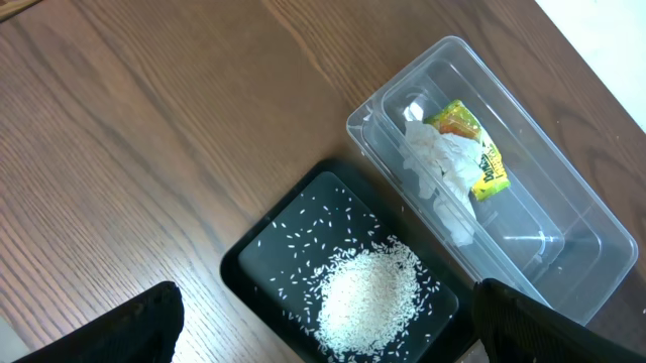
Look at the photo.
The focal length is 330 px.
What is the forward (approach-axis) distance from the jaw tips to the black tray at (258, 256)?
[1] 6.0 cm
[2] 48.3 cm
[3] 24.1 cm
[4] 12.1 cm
3
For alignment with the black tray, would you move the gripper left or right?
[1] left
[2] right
1
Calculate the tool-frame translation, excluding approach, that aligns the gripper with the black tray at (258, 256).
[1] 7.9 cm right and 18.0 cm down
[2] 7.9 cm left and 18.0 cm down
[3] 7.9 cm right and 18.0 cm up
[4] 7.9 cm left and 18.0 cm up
2
